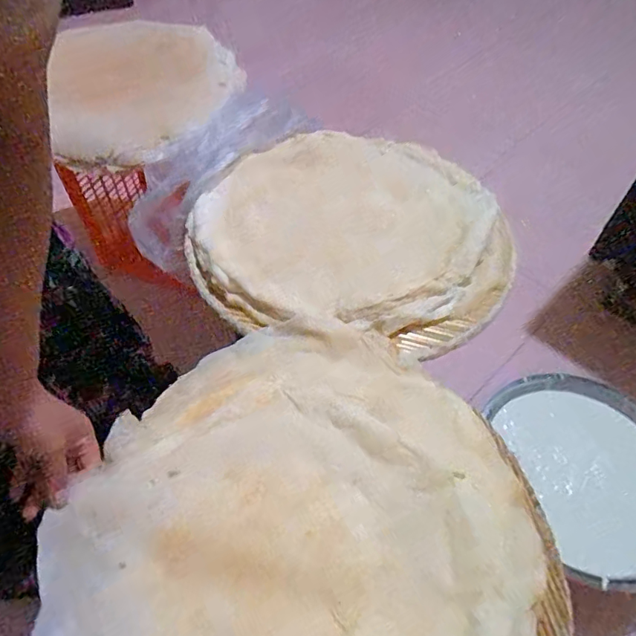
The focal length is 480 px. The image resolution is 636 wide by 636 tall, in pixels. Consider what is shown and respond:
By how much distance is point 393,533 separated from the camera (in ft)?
1.595

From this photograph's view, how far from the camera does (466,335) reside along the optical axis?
2.256ft

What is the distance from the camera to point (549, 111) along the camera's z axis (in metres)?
1.190

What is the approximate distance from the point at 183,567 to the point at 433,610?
0.237 metres

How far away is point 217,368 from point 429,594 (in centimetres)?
35.0

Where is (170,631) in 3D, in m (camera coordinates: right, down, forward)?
(-0.134, 0.284, 0.439)

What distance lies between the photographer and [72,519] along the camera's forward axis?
457 millimetres

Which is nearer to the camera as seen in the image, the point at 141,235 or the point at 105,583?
the point at 105,583

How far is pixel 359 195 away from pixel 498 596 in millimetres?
629

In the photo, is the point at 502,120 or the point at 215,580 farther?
the point at 502,120

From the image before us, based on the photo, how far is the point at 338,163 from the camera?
0.899m

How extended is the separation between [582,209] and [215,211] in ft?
2.865

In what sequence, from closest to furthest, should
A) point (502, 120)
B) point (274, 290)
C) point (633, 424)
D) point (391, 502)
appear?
point (391, 502) < point (274, 290) < point (633, 424) < point (502, 120)

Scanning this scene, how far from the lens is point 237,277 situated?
704 mm

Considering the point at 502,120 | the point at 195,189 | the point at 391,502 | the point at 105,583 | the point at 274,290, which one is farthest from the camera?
the point at 502,120

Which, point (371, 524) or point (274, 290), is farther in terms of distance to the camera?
point (274, 290)

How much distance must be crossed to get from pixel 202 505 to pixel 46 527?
14.2cm

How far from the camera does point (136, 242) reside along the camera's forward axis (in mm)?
873

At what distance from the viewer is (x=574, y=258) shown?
3.906 ft

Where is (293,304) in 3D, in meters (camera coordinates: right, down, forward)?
(-0.035, -0.018, 0.688)

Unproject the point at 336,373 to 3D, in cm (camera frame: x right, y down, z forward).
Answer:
(2.4, 7.1, 62.1)

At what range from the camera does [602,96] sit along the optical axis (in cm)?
104.2

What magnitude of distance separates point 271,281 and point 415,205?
11.54 inches
